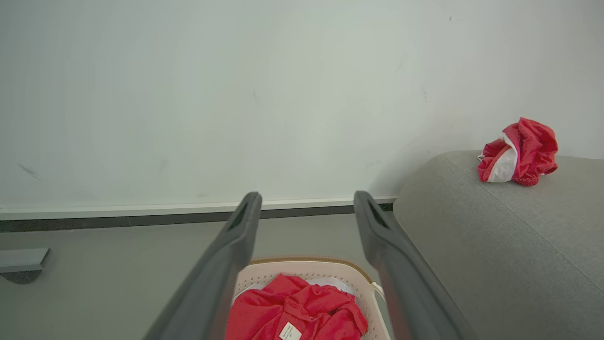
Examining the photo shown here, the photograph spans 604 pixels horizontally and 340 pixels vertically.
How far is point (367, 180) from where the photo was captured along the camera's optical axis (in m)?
0.750

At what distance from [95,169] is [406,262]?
659 millimetres

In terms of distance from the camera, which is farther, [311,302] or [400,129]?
[400,129]

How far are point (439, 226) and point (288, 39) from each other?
52.5cm

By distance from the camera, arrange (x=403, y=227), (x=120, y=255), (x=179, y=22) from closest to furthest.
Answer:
(x=179, y=22), (x=120, y=255), (x=403, y=227)

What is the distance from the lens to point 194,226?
0.650m

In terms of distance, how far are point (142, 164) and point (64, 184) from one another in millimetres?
180

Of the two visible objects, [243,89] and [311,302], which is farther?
[243,89]

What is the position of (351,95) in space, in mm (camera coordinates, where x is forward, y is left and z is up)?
(554, -117, 203)

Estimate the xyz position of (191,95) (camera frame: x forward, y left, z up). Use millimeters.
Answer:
(463, 226, 172)

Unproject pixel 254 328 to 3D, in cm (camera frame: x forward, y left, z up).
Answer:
(36.2, 7.7, -23.5)

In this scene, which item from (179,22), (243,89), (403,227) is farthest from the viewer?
(403,227)

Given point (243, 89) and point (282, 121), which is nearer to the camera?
point (243, 89)

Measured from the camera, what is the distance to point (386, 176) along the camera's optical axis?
764 mm

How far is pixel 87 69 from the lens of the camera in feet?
1.279

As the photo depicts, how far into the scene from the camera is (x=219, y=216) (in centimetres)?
67.2

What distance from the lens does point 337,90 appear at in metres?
0.539

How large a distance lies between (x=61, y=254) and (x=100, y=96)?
0.389 metres

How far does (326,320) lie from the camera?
40.6cm

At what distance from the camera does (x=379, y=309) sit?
42.7cm

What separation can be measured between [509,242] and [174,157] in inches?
27.82

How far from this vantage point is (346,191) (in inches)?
29.87

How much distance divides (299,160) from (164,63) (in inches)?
14.44
